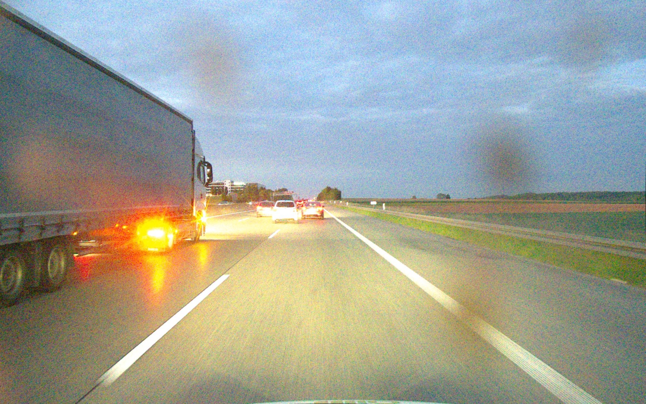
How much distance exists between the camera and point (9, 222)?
741cm

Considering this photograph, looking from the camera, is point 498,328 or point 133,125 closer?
point 498,328

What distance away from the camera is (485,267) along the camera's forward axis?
12529mm

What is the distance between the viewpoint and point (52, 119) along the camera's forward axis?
28.1 feet

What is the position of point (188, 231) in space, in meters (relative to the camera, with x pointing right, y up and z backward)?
(-4.60, -1.03, -17.93)

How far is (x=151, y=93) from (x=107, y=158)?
3260 mm

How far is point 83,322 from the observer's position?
22.1 feet

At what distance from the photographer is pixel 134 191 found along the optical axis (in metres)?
12.5

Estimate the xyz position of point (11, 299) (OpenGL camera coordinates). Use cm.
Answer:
(-443, -135, -760)

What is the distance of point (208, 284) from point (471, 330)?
511cm

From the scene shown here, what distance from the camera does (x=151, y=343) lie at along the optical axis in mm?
5731

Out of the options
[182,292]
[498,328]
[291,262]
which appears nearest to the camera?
[498,328]

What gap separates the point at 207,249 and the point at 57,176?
8.16 m

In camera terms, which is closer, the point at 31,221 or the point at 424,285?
the point at 31,221

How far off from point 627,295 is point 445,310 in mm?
3630

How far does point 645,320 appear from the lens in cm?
714

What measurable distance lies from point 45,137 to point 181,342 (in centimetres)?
448

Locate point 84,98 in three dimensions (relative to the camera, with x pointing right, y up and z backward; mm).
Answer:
(-4339, 1693, -9658)

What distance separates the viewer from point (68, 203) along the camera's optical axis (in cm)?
923

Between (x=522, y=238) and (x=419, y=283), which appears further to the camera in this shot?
(x=522, y=238)

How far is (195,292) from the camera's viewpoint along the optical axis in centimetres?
903

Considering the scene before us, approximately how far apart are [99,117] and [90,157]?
85 cm

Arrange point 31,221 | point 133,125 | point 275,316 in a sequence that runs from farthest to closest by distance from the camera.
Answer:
point 133,125, point 31,221, point 275,316
